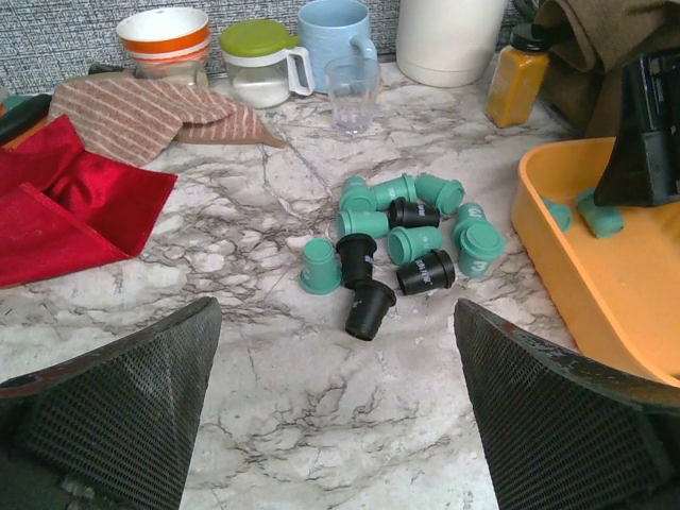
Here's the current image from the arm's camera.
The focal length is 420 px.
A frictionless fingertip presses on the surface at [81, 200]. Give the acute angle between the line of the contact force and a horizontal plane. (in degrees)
68

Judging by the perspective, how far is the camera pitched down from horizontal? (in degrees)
51

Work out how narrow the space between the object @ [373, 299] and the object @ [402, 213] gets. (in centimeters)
7.5

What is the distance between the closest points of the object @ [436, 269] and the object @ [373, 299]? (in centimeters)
1.5

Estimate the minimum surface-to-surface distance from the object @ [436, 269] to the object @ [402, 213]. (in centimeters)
4.1

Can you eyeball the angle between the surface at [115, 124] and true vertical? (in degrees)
41

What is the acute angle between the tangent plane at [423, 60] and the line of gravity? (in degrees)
3

